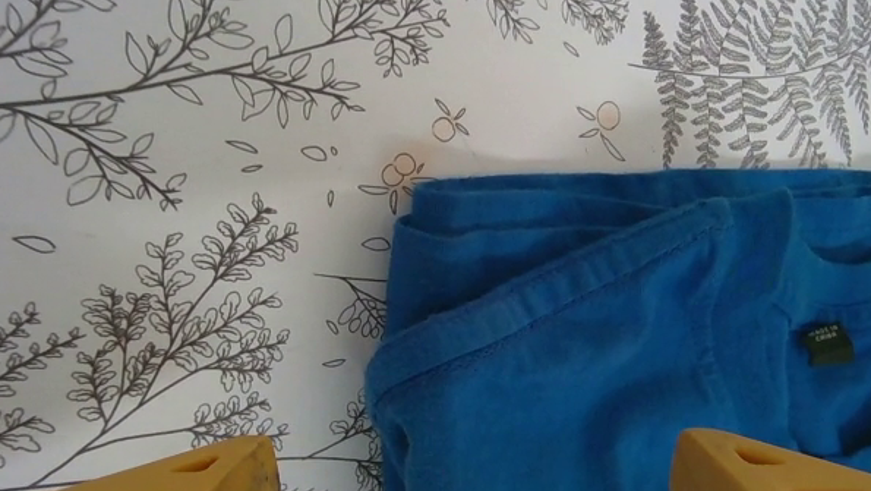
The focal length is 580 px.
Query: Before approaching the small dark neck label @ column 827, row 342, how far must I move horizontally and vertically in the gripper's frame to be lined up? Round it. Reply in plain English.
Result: The in-plane displacement from the gripper axis to the small dark neck label @ column 827, row 342 amounts to 12 cm to the right and 4 cm down.
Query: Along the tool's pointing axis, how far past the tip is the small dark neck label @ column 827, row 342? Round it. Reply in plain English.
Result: To be level with the small dark neck label @ column 827, row 342, the gripper must still advance 10 cm.
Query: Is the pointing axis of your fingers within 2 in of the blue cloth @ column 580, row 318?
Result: yes
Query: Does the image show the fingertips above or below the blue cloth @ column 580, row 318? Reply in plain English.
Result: The fingertips appear below the blue cloth @ column 580, row 318 in the image.
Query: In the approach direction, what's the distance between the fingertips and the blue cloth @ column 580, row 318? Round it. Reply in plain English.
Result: The gripper's remaining advance to be level with the blue cloth @ column 580, row 318 is 4 cm.
